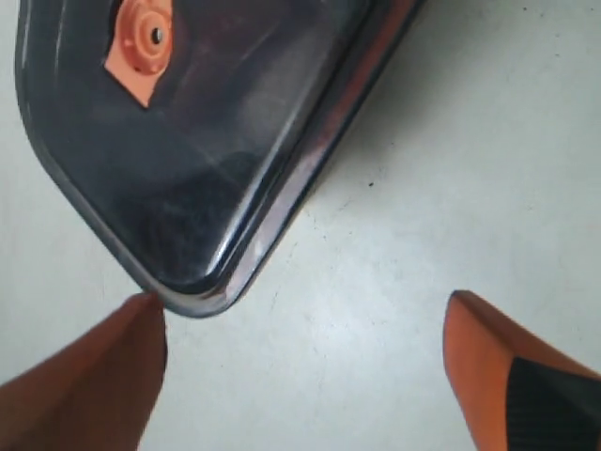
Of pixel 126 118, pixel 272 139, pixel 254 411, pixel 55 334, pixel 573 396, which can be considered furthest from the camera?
pixel 55 334

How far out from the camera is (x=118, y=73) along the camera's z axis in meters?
0.17

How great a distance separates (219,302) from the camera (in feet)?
0.57

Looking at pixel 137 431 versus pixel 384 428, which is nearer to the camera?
pixel 137 431

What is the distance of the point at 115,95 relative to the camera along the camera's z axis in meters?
0.18

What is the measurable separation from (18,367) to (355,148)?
482 mm

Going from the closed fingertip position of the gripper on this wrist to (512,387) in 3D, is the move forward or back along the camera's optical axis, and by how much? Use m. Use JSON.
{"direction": "back", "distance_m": 0.034}

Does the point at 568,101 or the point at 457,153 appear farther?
the point at 457,153

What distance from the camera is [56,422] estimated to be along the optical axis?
69 millimetres

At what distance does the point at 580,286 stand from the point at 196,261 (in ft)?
0.46

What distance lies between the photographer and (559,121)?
157 millimetres

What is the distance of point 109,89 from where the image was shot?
0.582 ft

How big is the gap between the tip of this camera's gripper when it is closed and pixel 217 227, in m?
0.06

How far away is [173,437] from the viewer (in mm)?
359

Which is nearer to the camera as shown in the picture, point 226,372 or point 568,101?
point 568,101

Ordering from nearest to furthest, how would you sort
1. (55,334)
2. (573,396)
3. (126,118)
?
(573,396), (126,118), (55,334)

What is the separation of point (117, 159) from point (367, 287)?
0.12 metres

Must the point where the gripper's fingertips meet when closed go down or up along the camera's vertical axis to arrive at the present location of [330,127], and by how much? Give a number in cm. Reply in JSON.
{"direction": "up", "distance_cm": 5.5}

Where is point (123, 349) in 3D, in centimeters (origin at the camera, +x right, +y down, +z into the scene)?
(-3.5, 2.9, 9.4)

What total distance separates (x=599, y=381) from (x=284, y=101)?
9.8 centimetres

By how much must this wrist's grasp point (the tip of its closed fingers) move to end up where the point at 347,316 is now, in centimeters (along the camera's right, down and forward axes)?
(2.3, 2.4, 11.2)

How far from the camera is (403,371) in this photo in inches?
8.74

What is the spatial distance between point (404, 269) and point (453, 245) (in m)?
0.03

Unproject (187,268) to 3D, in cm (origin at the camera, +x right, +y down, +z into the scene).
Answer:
(-4.3, 2.5, 17.8)

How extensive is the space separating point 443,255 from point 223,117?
0.354ft

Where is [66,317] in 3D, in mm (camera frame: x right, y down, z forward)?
(-200, 97, 401)

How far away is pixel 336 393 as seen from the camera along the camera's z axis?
25.0 centimetres
